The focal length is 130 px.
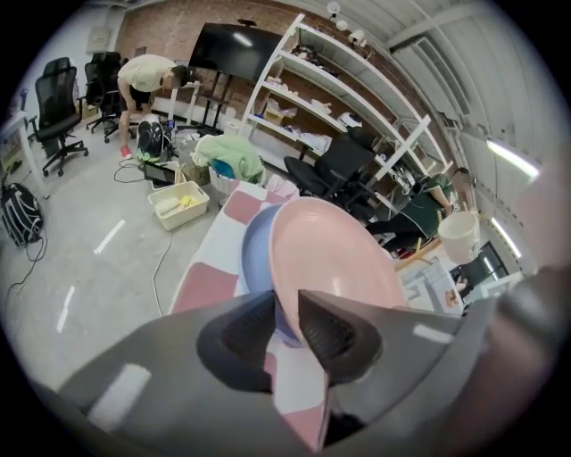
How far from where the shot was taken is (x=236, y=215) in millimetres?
234

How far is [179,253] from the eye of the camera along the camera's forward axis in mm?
664

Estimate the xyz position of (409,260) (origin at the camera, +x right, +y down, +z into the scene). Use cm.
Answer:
(35.6, 9.9, 31.1)

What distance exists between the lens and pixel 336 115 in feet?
5.34

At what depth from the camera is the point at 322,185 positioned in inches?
46.49

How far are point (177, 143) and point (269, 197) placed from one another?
1.88m

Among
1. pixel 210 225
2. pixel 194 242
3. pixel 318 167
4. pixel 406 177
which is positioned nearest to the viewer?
pixel 194 242

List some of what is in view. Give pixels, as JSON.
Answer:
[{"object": "blue plate", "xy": [254, 259]}, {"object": "pink plate", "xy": [335, 254]}]

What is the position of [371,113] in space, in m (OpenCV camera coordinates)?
(1.027, -1.401, 1.200)

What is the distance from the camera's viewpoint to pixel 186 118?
1.65 metres

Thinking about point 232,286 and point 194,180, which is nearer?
point 232,286

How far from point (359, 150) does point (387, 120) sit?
1346 mm

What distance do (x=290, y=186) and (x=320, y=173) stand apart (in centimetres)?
47.8

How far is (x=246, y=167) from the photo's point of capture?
784mm

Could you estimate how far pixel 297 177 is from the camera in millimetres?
1125

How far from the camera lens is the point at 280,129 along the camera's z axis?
141.6 cm

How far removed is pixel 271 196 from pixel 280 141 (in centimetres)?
216.8

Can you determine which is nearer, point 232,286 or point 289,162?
point 232,286
